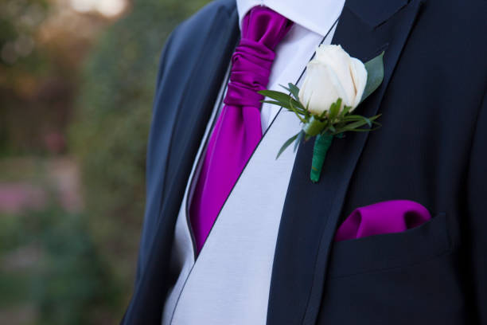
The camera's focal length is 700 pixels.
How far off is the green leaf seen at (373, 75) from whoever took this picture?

Approximately 22.6 inches.

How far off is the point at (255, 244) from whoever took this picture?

Approximately 24.8 inches.

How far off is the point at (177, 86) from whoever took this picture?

Approximately 33.5 inches.

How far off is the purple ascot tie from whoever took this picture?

Approximately 27.4 inches.

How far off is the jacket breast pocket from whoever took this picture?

Approximately 21.6 inches.

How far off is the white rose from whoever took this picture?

Approximately 21.7 inches.

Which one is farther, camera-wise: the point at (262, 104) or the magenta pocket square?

Farther: the point at (262, 104)

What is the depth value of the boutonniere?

21.8 inches from the camera.

